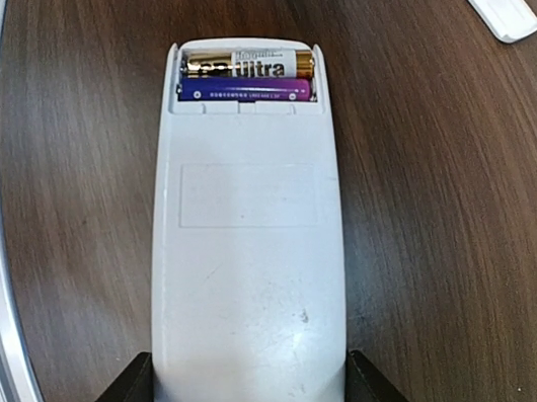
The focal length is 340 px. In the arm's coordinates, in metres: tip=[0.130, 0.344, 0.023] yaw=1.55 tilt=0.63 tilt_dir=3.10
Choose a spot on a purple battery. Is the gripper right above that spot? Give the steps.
Purple battery: pixel (242, 89)
Spot straight below the gripper: (249, 359)
Offset right in the image: about -0.001 m
Offset up in the image: about 0.085 m
Image right, in the arm's axes = (cos(yaw), sin(yaw)) = (cos(1.55), sin(1.55)) = (0.021, 1.000)
Image up, in the arm's axes = (-sin(yaw), cos(yaw)) = (-1.000, 0.021)
Move = offset right * image right + offset up * image up = -0.001 * (0.021, 1.000) + 0.085 * (-1.000, 0.021) = (-0.085, 0.001) m
New position = tip + move = (0.130, 0.344) + (-0.085, 0.001) = (0.045, 0.345) m
Length of the move = sqrt((-0.085)^2 + 0.001^2) = 0.085 m
Lined up (within 0.02 m)? 0.085 >= 0.02, so no
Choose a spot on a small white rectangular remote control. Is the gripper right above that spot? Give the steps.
Small white rectangular remote control: pixel (249, 336)
Spot straight below the gripper: (249, 359)
Offset right in the image: about 0.000 m
Offset up in the image: about 0.014 m
Image right, in the arm's axes = (cos(yaw), sin(yaw)) = (cos(1.55), sin(1.55)) = (0.021, 1.000)
Image up, in the arm's axes = (-sin(yaw), cos(yaw)) = (-1.000, 0.021)
Move = offset right * image right + offset up * image up = 0.000 * (0.021, 1.000) + 0.014 * (-1.000, 0.021) = (-0.014, 0.000) m
New position = tip + move = (0.130, 0.344) + (-0.014, 0.000) = (0.116, 0.344) m
Length of the move = sqrt((-0.014)^2 + 0.000^2) = 0.014 m
Lined up (within 0.02 m)? 0.014 < 0.02, so yes
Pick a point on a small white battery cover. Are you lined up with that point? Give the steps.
Small white battery cover: pixel (499, 3)
Spot straight below the gripper: (249, 359)
Offset right in the image: about 0.141 m
Offset up in the image: about 0.160 m
Image right, in the arm's axes = (cos(yaw), sin(yaw)) = (cos(1.55), sin(1.55)) = (0.021, 1.000)
Image up, in the arm's axes = (-sin(yaw), cos(yaw)) = (-1.000, 0.021)
Move = offset right * image right + offset up * image up = 0.141 * (0.021, 1.000) + 0.160 * (-1.000, 0.021) = (-0.157, 0.144) m
New position = tip + move = (0.130, 0.344) + (-0.157, 0.144) = (-0.027, 0.488) m
Length of the move = sqrt((-0.157)^2 + 0.144^2) = 0.213 m
Lined up (within 0.02 m)? 0.213 >= 0.02, so no
